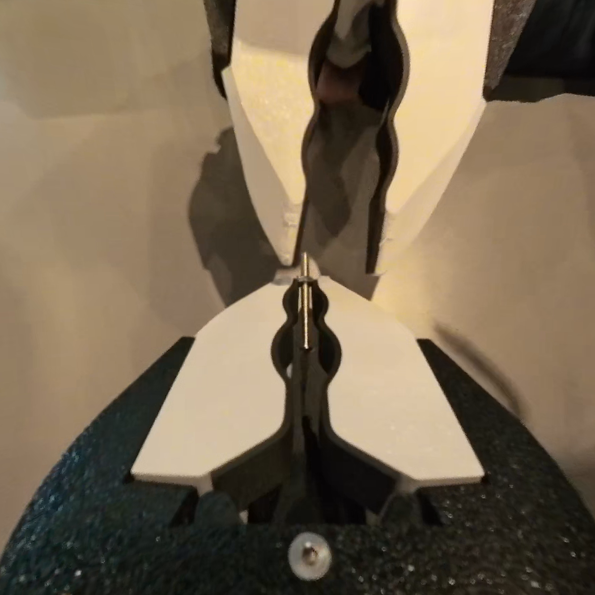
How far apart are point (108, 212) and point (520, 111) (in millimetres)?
227

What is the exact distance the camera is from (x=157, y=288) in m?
0.16

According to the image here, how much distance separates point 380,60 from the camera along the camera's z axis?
11.6cm

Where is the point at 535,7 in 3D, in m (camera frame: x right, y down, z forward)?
(0.114, -0.138, 0.173)

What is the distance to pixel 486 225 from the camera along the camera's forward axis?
0.582 ft

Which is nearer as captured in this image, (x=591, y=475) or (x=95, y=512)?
(x=95, y=512)

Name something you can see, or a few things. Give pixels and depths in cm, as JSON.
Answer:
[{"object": "small nut", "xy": [304, 281], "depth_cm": 13.0}]

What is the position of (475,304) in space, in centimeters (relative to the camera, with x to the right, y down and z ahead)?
(8.2, 0.3, 16.3)

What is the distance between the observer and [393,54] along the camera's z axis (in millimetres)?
105

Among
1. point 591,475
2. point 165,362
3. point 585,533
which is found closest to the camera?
point 585,533

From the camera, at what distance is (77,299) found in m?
0.16

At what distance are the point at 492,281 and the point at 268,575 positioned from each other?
0.16 meters

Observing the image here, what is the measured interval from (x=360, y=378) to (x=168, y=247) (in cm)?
12.1

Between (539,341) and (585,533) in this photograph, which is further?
(539,341)

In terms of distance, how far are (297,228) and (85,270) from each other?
111 millimetres

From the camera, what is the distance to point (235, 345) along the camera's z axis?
9.3cm

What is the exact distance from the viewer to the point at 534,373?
0.501ft

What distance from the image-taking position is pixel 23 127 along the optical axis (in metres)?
0.19
